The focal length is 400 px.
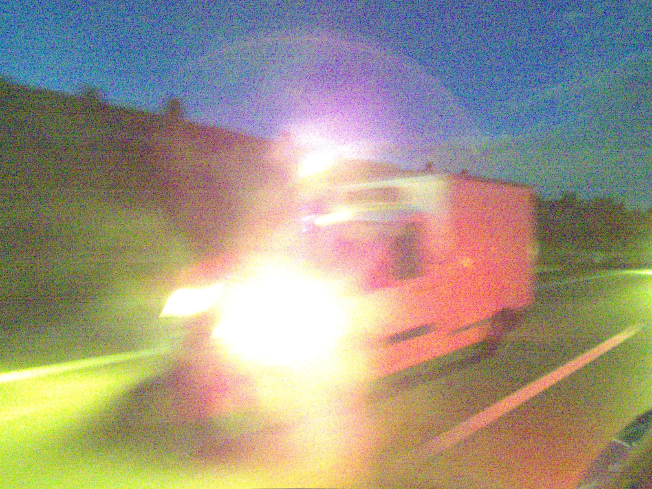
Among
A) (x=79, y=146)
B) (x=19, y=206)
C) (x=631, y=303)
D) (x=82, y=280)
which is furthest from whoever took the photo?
(x=79, y=146)

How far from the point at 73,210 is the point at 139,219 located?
221 centimetres

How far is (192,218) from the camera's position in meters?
16.7

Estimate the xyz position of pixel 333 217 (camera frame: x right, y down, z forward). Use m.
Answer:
(0.10, -0.36, 5.63)

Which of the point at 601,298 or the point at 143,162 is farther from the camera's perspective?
the point at 143,162

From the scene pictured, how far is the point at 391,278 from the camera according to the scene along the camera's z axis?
405 centimetres

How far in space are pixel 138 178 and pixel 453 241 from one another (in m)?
16.4

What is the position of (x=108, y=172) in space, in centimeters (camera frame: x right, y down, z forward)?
(-931, -295, 1671)

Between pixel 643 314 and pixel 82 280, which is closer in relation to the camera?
pixel 643 314

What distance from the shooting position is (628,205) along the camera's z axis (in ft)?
256

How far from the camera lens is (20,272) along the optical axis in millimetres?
10711

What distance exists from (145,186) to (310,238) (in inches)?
559

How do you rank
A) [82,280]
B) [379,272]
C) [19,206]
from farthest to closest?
[19,206]
[82,280]
[379,272]

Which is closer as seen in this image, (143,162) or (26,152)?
(26,152)

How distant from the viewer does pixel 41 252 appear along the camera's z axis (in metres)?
11.6

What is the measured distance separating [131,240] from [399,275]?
41.2ft

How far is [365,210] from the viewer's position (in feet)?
19.7

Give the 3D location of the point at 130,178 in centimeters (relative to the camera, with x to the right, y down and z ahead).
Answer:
(-861, -279, 1728)

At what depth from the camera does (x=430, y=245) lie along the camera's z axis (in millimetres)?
4984

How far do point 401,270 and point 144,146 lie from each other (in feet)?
66.6

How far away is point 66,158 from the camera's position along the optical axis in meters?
16.6

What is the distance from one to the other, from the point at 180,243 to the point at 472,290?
485 inches

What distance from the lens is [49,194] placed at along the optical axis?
14.2m
